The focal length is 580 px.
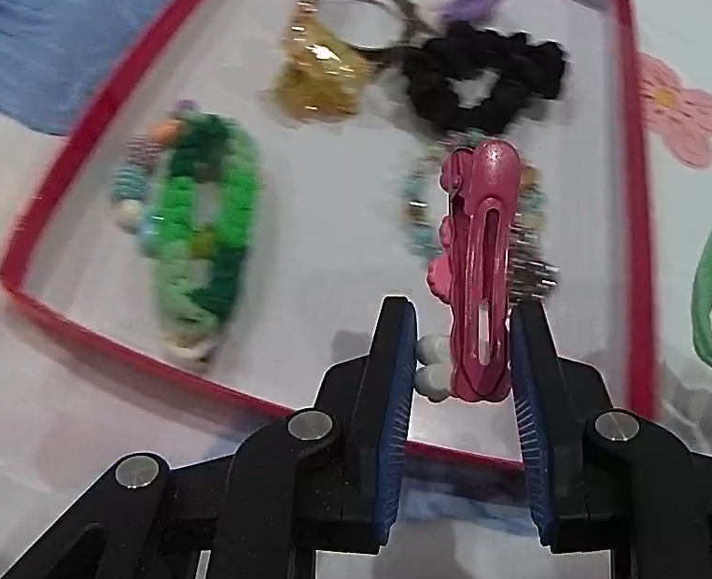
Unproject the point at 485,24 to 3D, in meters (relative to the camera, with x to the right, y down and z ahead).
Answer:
(0.066, -0.138, 0.272)

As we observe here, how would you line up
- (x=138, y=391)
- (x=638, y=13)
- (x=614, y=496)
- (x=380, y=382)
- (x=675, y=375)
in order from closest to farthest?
(x=614, y=496), (x=380, y=382), (x=138, y=391), (x=675, y=375), (x=638, y=13)

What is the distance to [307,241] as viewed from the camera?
0.679ft

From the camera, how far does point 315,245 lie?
0.678 feet

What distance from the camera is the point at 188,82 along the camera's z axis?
8.76 inches

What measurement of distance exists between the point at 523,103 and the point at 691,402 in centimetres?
14.7

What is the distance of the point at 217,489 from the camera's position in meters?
0.082

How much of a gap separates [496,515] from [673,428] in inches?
3.22

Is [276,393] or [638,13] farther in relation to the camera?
[638,13]

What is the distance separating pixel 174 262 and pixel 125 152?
54 mm

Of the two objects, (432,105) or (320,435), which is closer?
(320,435)

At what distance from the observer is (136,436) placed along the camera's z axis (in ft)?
0.548

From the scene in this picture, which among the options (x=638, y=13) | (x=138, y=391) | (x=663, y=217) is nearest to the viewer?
(x=138, y=391)

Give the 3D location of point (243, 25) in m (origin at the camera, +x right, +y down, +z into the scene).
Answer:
(-0.056, -0.117, 0.242)

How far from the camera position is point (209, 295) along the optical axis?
17.9cm

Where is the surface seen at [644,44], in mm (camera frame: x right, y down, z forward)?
(171, -144, 290)

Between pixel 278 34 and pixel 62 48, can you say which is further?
pixel 278 34

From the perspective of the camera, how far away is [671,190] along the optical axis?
0.250 m

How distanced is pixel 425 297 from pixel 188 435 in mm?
95

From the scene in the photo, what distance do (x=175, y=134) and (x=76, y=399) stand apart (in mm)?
103

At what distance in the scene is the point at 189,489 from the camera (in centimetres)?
8.2

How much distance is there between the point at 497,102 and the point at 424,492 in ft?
0.513

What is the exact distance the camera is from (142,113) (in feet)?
0.682
